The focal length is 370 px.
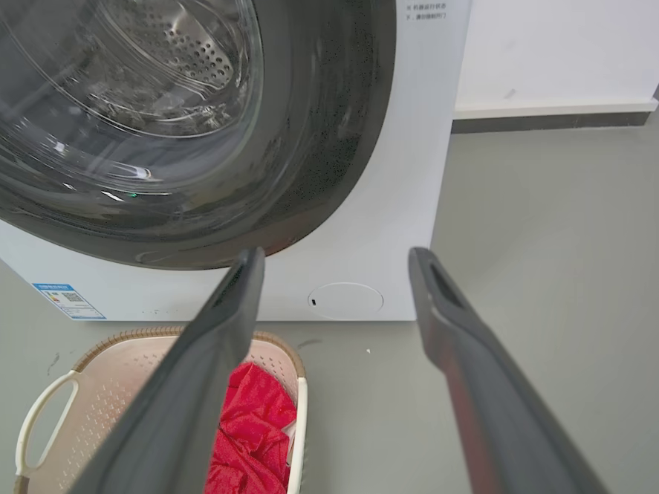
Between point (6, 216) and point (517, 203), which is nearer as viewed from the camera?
point (6, 216)

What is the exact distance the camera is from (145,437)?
0.200 ft

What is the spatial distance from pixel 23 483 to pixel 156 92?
1.454 feet

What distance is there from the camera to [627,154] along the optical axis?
2.830ft

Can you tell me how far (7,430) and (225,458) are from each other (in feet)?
1.38

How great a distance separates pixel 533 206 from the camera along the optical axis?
78.6cm

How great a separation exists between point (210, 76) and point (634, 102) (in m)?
1.05

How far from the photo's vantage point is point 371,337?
624mm

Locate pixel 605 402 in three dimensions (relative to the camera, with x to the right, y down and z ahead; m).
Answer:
(0.402, 0.227, 0.519)

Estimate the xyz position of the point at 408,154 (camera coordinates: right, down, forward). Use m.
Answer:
(0.078, -0.092, 0.358)

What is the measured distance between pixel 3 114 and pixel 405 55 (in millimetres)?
398

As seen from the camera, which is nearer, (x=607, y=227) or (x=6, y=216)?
(x=6, y=216)

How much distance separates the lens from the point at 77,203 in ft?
1.31

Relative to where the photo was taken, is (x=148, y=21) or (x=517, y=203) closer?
(x=148, y=21)

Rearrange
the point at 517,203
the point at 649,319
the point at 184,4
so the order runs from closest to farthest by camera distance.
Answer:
the point at 184,4 < the point at 649,319 < the point at 517,203

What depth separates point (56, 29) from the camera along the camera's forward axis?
33.1 centimetres

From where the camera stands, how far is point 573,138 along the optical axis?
0.93 metres

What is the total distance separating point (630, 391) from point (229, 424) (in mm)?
581

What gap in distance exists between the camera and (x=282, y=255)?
1.606ft

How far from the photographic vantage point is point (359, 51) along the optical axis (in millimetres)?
244

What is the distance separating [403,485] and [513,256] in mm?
454

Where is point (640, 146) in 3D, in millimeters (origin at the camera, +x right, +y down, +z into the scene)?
(783, -252, 878)

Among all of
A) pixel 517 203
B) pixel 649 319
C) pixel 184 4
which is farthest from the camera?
pixel 517 203
